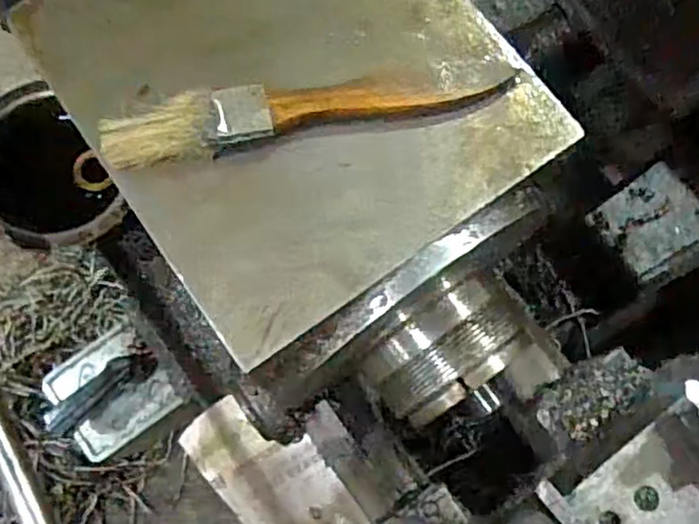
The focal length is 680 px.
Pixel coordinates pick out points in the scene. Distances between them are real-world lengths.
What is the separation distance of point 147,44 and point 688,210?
0.783 metres

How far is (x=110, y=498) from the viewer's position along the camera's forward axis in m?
1.171

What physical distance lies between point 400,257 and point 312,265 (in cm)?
3.1

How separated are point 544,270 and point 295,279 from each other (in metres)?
0.629

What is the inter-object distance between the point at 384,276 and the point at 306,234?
1.24 inches

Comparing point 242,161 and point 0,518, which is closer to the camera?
point 242,161

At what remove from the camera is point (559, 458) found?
36.8 cm

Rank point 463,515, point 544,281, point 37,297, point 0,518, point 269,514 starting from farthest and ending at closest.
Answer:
point 37,297 → point 0,518 → point 544,281 → point 269,514 → point 463,515

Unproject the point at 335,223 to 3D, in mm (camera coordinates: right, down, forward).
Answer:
(-5, -14, 242)

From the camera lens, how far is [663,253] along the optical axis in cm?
84.0

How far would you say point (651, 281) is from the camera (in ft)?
2.761

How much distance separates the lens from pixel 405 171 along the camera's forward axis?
244 millimetres

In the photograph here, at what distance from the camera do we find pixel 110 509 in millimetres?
1168

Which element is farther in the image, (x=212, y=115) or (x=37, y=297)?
(x=37, y=297)

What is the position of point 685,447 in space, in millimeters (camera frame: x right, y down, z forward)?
(159, 87, 317)

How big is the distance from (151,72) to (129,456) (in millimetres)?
1053

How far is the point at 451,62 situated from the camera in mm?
254

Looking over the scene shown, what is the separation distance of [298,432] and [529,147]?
22.5 cm

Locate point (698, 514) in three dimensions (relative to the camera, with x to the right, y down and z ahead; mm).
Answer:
(162, 117, 311)

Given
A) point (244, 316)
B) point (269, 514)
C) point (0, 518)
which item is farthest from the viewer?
point (0, 518)

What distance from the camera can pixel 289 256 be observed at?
239mm

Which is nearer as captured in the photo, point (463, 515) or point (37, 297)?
point (463, 515)

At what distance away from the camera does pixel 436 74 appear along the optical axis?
252mm
